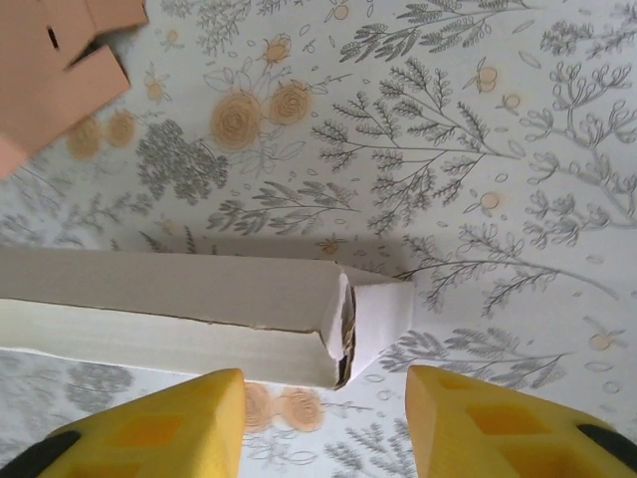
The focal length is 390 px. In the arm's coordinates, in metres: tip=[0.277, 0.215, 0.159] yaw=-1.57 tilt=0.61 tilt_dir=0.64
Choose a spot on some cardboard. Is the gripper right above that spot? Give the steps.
Cardboard: pixel (286, 321)
Going straight down, the gripper lands at: (348, 368)
Gap right in the image ≈ -0.014 m
Gap up in the image ≈ 0.014 m
Image right, in the arm's axes = (cos(yaw), sin(yaw)) = (cos(-1.57), sin(-1.57)) = (0.001, -1.000)
Image up, in the arm's axes = (-sin(yaw), cos(yaw)) = (1.000, 0.001)
Move = gap right × image right + gap up × image up = -0.014 × (0.001, -1.000) + 0.014 × (1.000, 0.001) = (0.014, 0.014) m
New position = tip + move = (0.277, 0.215) + (0.014, 0.014) = (0.291, 0.229) m
Distance to move = √(0.014² + 0.014²) = 0.01980 m
Lined up (within 0.02 m)? 0.01980 < 0.02, so yes
